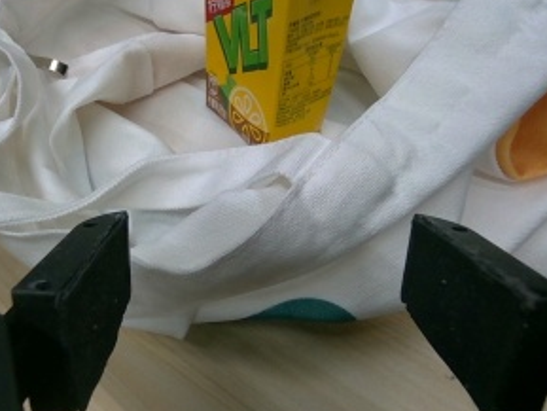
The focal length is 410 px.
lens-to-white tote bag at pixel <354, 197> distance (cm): 13.0
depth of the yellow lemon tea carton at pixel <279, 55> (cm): 18.2
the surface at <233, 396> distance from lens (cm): 15.4
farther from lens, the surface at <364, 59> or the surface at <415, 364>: surface at <364, 59>
